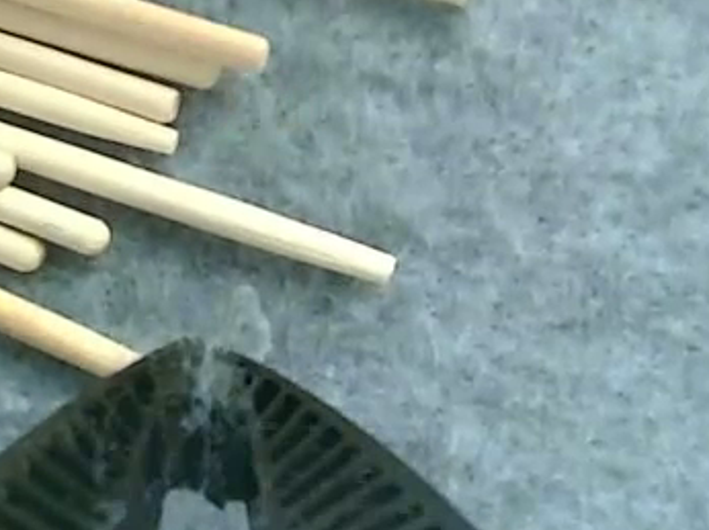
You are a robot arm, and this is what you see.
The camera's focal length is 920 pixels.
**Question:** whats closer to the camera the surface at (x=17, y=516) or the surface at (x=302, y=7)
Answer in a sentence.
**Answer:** Of the two, the surface at (x=17, y=516) and the surface at (x=302, y=7), the one nearest the camera is the surface at (x=17, y=516).

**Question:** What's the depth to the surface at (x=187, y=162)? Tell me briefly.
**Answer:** The surface at (x=187, y=162) is at a depth of 14.0 cm.

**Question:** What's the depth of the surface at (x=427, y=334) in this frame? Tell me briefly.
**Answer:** The depth of the surface at (x=427, y=334) is 14.0 cm.

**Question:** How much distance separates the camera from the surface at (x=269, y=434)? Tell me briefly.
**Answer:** The surface at (x=269, y=434) sits 11.0 cm from the camera.

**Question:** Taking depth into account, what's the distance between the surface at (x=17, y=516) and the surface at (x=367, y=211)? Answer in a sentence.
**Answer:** Measured point to point, the surface at (x=17, y=516) and the surface at (x=367, y=211) are 6.9 cm apart.

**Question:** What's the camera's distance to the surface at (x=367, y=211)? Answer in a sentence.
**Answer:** The distance between the lens and the surface at (x=367, y=211) is 14.0 cm.

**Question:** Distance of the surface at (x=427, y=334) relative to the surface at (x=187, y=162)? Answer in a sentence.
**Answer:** In the real scene, the surface at (x=187, y=162) and the surface at (x=427, y=334) are separated by 4.5 cm, point to point.

